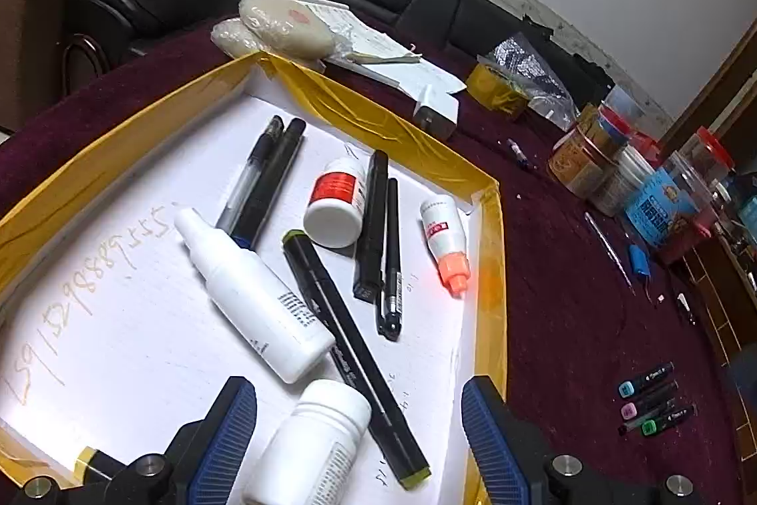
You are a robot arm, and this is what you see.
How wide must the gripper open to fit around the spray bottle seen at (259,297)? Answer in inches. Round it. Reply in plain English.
Edge to edge, the spray bottle seen at (259,297) spans 1 in.
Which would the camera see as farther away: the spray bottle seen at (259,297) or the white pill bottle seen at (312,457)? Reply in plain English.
Checking the spray bottle seen at (259,297) against the white pill bottle seen at (312,457), the farther from the camera turns out to be the spray bottle.
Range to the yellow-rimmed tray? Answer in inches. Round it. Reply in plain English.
From the lens, the yellow-rimmed tray is about 10 in away.
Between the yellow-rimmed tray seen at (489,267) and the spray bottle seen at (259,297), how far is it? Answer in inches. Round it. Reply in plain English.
In the real scene, the spray bottle seen at (259,297) and the yellow-rimmed tray are separated by 6 in, point to point.
